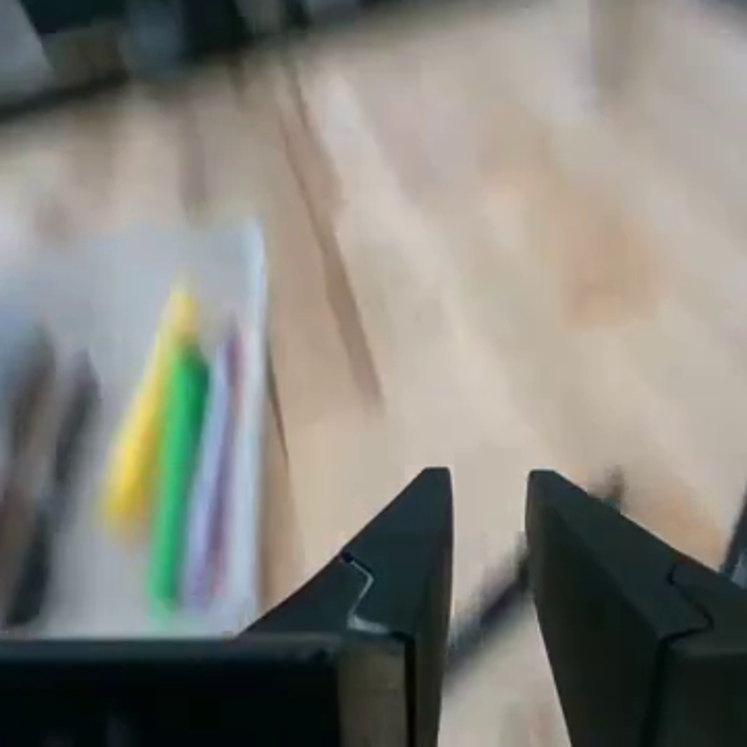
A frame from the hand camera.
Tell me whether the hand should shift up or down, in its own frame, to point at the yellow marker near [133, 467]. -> Down.
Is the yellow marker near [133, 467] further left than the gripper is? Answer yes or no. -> Yes.
